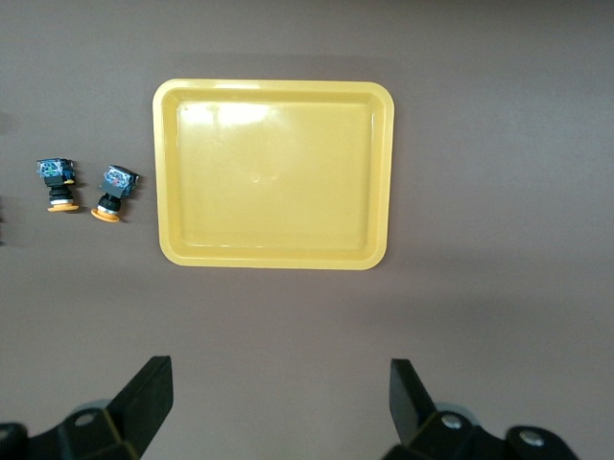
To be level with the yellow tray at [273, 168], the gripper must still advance 405mm.
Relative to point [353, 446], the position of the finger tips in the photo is higher.
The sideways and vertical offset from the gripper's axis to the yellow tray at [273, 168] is 38mm left and 108mm up.
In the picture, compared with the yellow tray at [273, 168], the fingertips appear lower.
